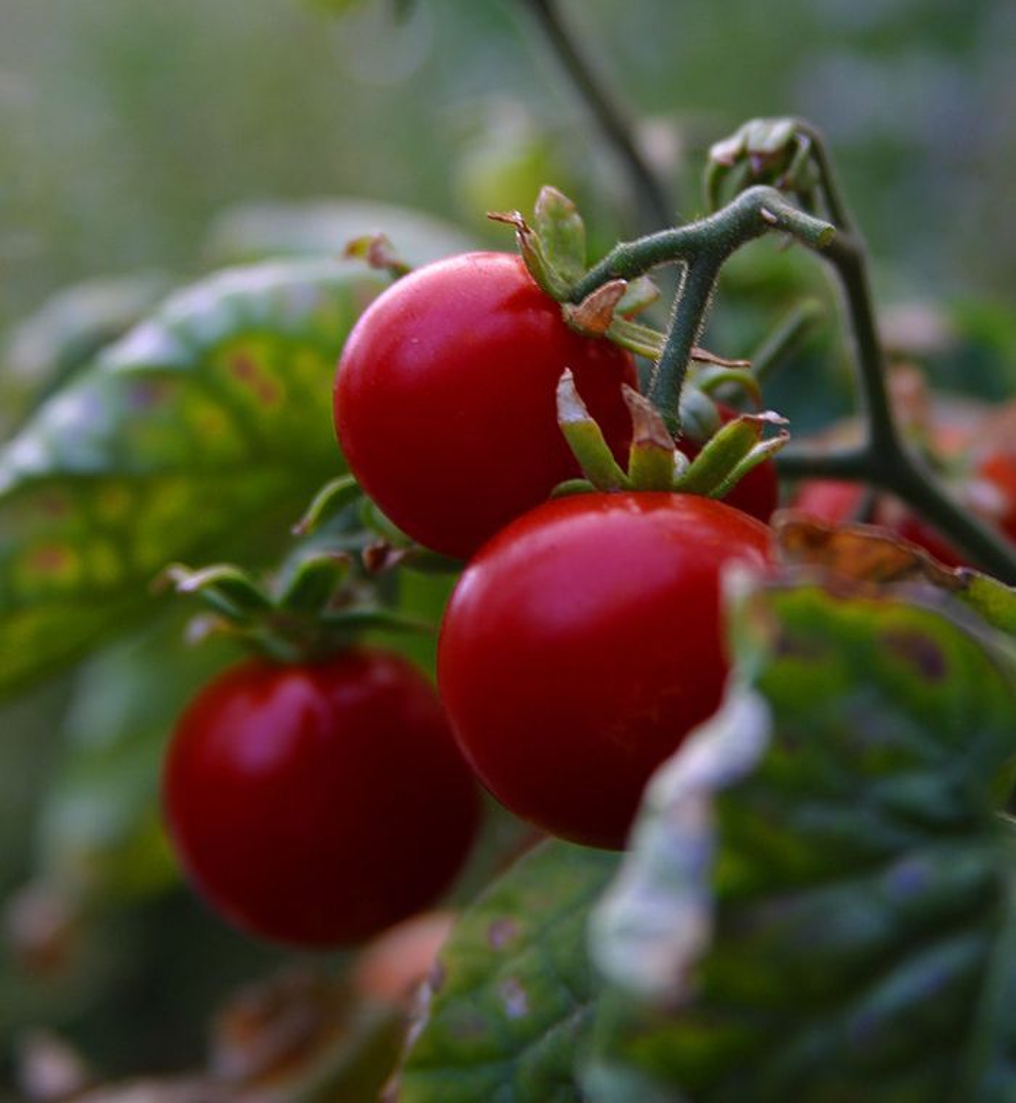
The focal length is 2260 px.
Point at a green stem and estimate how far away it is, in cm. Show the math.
Location: (709, 237)
Edges: (572, 289), (828, 222)
Apparent span = sqrt((828 - 572)^2 + (289 - 222)^2) = 265 px
Physical span ≈ 2.2 cm
Depth = focal length * physical span / apparent span = 2260 * 2.2 / 265 = 18.8 cm
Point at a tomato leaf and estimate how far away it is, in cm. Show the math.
Location: (513, 987)
Edges: (463, 1100), (576, 848)
Apparent span = sqrt((576 - 463)^2 + (1100 - 848)^2) = 276 px
Physical span ≈ 2.5 cm
Depth = focal length * physical span / apparent span = 2260 * 2.5 / 276 = 20.5 cm
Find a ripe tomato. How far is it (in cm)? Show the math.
Location: (590, 652)
Edges: (508, 806), (674, 495)
Apparent span = sqrt((674 - 508)^2 + (806 - 495)^2) = 353 px
Physical span ≈ 2.7 cm
Depth = focal length * physical span / apparent span = 2260 * 2.7 / 353 = 17.3 cm
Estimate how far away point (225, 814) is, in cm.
23.9
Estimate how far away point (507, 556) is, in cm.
17.7
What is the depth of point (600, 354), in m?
0.191
